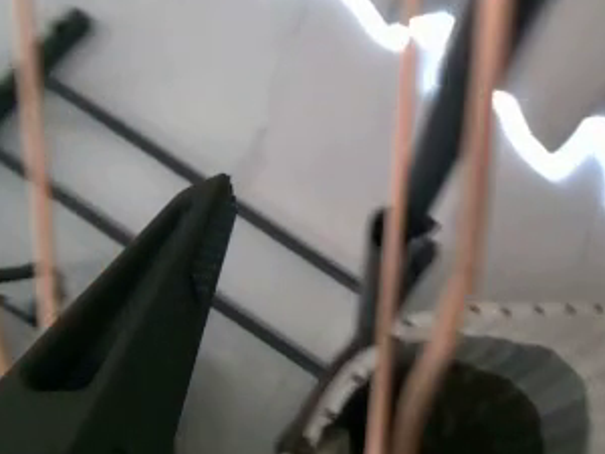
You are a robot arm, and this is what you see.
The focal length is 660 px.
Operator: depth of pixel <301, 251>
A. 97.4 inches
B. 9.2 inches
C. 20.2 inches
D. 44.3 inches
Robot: D.
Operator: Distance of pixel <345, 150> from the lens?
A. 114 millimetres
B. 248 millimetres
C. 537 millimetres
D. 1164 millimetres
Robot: D.
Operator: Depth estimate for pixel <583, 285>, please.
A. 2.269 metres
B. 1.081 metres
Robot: B.
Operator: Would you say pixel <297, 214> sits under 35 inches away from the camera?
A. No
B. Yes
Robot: A.
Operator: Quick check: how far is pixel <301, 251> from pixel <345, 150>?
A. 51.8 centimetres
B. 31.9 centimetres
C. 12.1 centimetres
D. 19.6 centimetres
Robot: D.
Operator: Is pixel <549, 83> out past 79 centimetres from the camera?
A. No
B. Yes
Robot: B.
